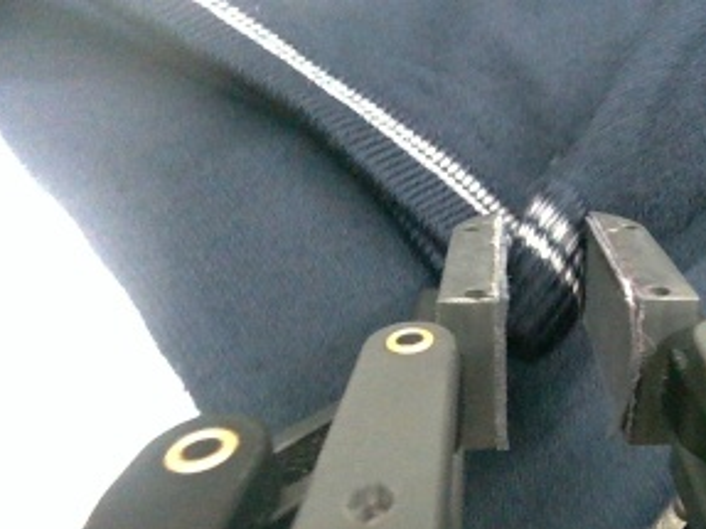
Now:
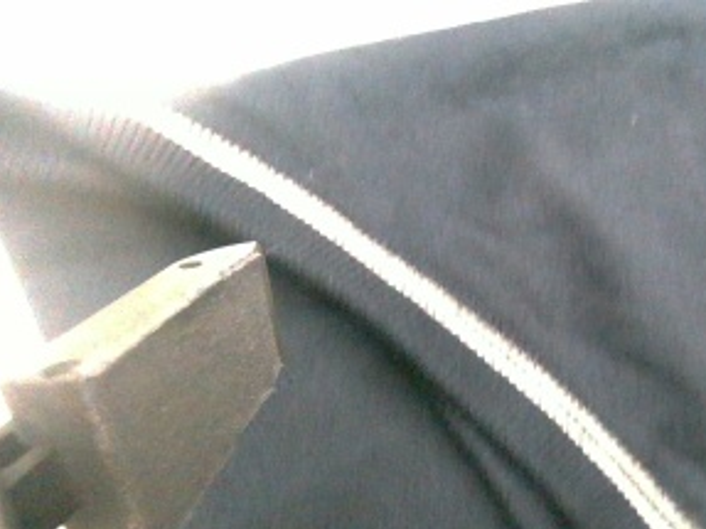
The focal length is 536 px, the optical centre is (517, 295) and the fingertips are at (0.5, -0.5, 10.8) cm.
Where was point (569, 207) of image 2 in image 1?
[513, 56]
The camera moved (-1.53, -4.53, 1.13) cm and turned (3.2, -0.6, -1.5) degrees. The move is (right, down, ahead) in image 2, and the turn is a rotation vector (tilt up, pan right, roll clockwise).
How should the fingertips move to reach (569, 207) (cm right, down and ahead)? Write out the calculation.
Match in image 1: (513, 56)
Lens distortion: small
Without the rotation = (513, 56) rotated by (-3.2, 0.6, 1.5) degrees = (524, 91)
Parallax in y = 91 - 207 = -116 px
Pixels from centre = 91 - 295 = -204 px
Depth = (focal length · move down - pixels from centre · move ahead) / parallax = (536 · (-4.53) - (-204) · 1.13) / (-116) = (-2428.08 - (-230.52)) / (-116) = -2197.56 / (-116) = 18.9 cm
Right of the camera = (x - centre x) · depth / focal length = (569 - 517) · 18.9 / 536 = 1.8 cm
Down from the camera = (y - centre y) · depth / focal length = (207 - 295) · 18.9 / 536 = -3.1 cm
From the fingertips = (right, down, depth) - fingertips = (1.8, -3.1, 18.9) - (0.5, -0.5, 10.8) = (1.3, -2.6, 8.1) cm
Between the fingers? no
